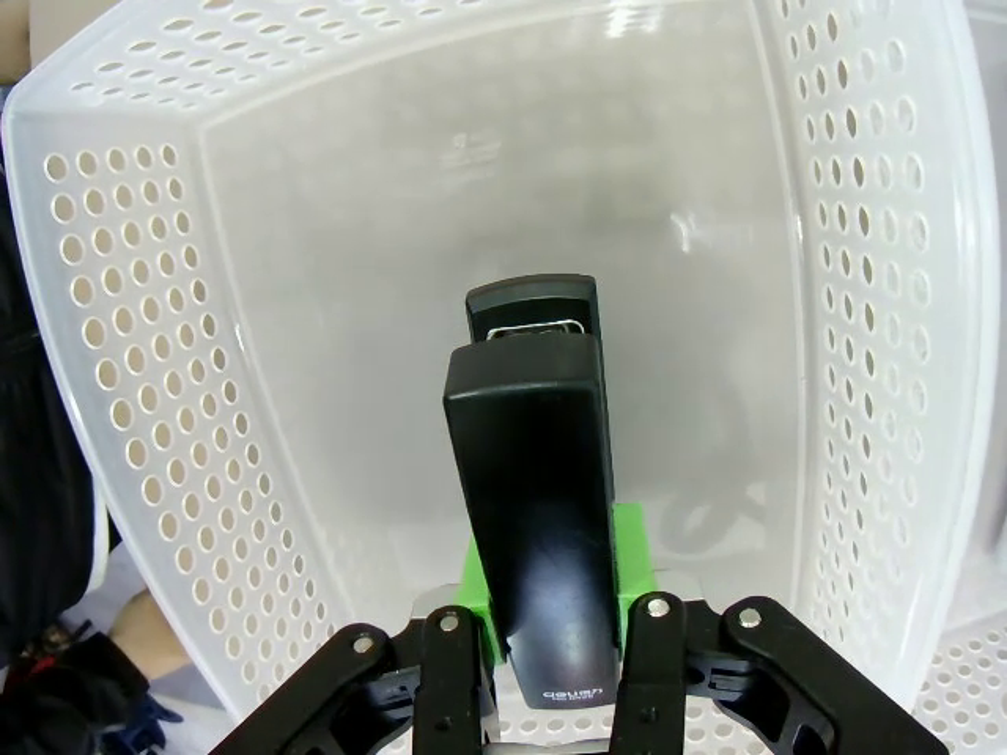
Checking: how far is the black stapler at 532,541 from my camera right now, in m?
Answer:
0.11
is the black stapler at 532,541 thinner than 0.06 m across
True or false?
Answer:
true
